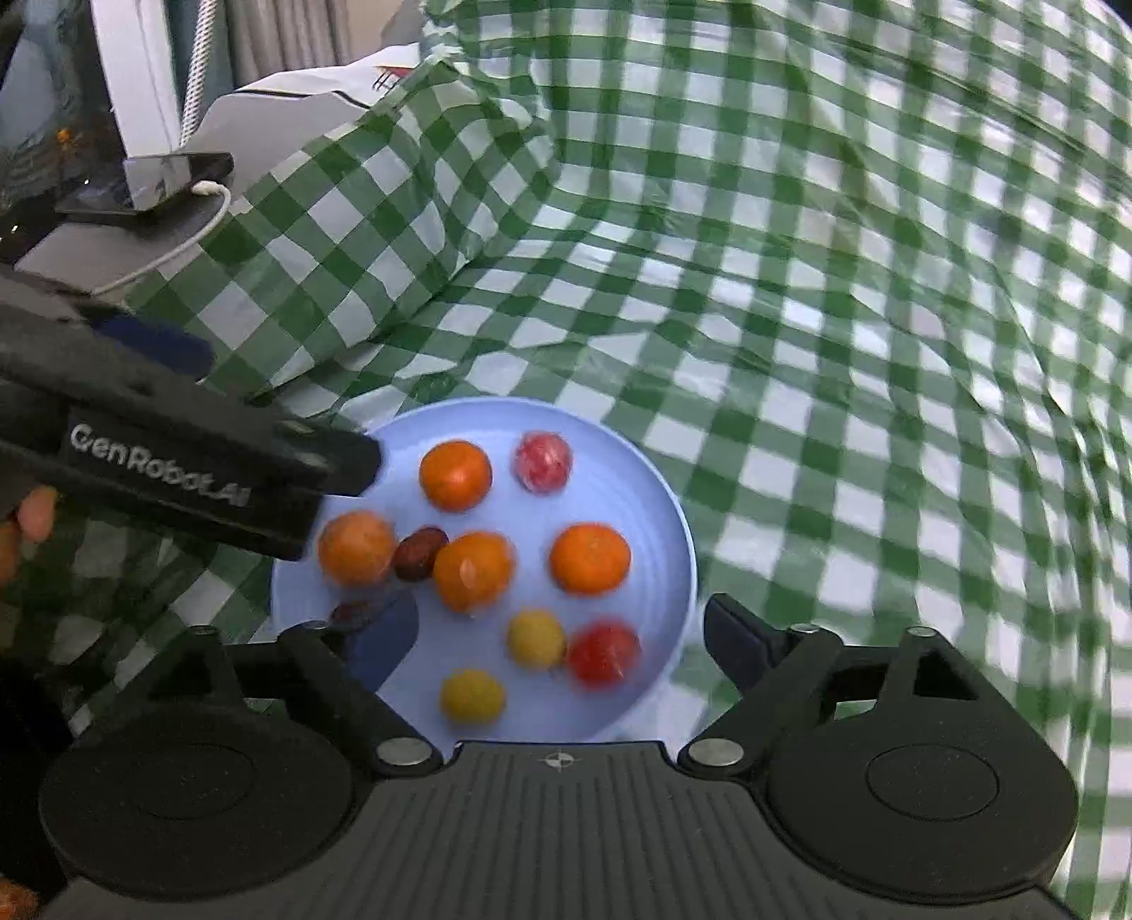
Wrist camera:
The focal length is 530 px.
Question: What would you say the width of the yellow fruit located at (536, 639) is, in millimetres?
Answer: 26 millimetres

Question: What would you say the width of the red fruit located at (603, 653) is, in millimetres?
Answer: 32 millimetres

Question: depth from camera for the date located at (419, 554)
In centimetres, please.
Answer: It's 23.7 centimetres away.

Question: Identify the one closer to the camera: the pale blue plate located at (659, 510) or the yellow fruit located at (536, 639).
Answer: The yellow fruit, I think.

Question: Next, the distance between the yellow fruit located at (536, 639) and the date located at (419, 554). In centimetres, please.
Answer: Roughly 6.7 centimetres.

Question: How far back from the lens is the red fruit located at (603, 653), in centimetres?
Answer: About 20.7 centimetres from the camera.

